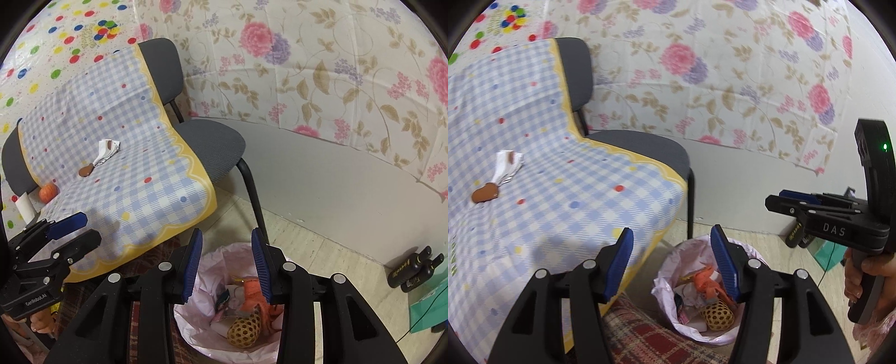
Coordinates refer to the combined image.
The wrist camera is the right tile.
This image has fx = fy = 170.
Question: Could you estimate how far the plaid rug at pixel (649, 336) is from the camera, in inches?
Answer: roughly 7.5 in

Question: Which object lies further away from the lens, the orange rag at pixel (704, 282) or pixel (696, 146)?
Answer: pixel (696, 146)

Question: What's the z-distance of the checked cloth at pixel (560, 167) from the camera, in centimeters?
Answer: roughly 30.6 cm

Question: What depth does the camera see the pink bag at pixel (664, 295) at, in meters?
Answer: roughly 0.296 m

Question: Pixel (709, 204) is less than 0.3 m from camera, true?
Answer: nope

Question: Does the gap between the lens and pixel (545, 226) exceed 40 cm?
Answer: nope

